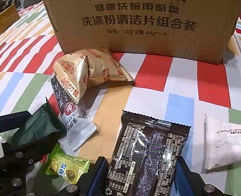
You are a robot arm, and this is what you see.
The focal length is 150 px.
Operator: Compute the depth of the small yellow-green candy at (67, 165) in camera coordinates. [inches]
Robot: 4.4
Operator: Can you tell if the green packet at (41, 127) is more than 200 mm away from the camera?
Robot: no
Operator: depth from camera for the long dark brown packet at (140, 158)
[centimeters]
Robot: 10.4
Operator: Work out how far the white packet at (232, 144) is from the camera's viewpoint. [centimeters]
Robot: 9.2
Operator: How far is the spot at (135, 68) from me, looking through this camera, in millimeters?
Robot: 184
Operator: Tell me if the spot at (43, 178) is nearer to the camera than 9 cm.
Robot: no
